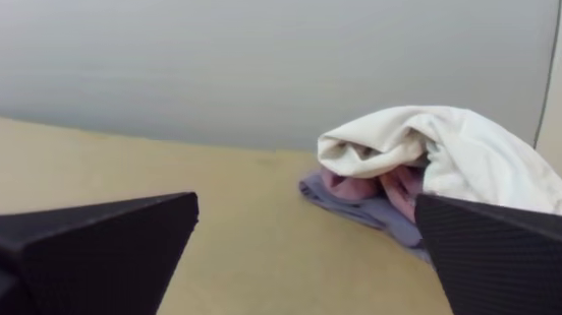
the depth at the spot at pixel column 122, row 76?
Looks like 58.0 centimeters.
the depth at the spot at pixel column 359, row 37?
Looks like 55.9 centimeters.
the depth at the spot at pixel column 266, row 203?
Looks like 42.7 centimeters.
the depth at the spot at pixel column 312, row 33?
Looks like 55.6 centimeters.
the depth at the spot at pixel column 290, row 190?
Looks like 45.9 centimeters.
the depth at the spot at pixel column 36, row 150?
Looks like 47.3 centimeters.
